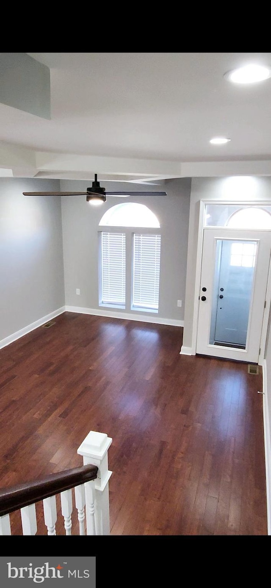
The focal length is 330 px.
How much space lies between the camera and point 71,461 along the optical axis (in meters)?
2.78

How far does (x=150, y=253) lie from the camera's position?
581 centimetres

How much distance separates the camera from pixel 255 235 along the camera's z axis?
13.6ft

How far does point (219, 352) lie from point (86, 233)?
3.11 m

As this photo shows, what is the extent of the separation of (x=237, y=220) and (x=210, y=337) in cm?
172

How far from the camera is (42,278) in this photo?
572cm

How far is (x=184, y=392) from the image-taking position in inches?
152

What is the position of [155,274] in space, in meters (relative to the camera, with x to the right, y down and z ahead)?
(0.35, -0.35, 5.88)

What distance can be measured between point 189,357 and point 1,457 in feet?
8.95

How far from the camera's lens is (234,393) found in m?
3.85

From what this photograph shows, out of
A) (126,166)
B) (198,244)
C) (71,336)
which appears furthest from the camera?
(71,336)

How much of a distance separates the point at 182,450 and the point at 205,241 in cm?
254

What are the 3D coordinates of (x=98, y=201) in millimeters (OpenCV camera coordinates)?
(-347, -877, 3166)

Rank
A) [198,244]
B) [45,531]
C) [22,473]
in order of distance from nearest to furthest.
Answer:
[45,531]
[22,473]
[198,244]

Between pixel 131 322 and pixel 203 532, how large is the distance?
13.2 feet

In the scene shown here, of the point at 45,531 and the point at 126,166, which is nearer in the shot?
the point at 45,531

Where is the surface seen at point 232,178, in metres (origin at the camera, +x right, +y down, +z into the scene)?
(1.17, -1.38, 4.00)

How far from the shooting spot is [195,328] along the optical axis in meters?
4.70

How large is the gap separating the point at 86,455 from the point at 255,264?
346 cm

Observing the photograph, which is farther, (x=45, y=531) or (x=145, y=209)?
(x=145, y=209)

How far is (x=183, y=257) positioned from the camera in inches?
218

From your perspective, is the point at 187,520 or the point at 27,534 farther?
the point at 187,520

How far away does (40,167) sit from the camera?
315 centimetres
